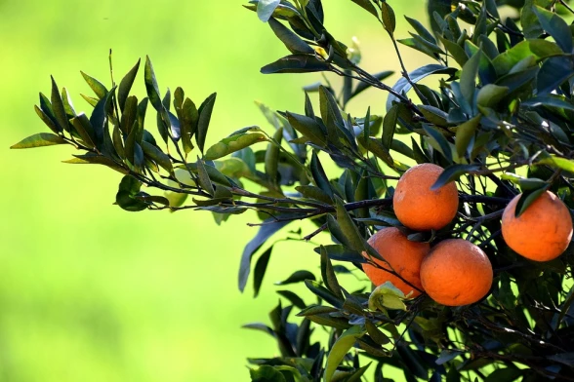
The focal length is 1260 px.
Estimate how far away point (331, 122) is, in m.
1.36
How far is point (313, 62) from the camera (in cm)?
139.1
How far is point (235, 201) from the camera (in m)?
1.39
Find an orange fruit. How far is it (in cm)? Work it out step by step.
Position in the image: (456, 273)
Edge pixels: (422, 271), (493, 275)
Apparent span = sqrt((493 - 422)^2 + (275 - 271)^2) = 71 px
Real span: about 7.1 cm
Distance from the camera = focal length * real span / apparent span = 1260 * 7.1 / 71 = 126.0 cm
